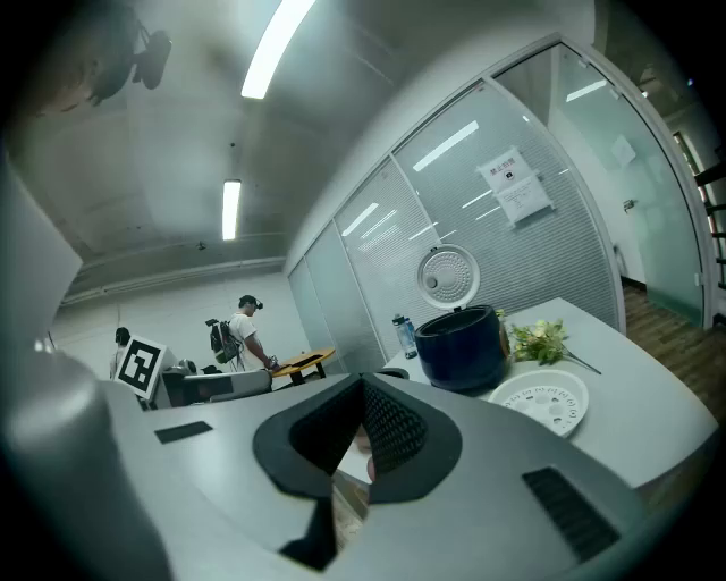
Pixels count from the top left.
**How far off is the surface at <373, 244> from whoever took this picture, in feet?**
5.9 ft.

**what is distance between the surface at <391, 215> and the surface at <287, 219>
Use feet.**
8.0 ft.

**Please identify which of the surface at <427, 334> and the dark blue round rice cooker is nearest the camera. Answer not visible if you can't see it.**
The dark blue round rice cooker.

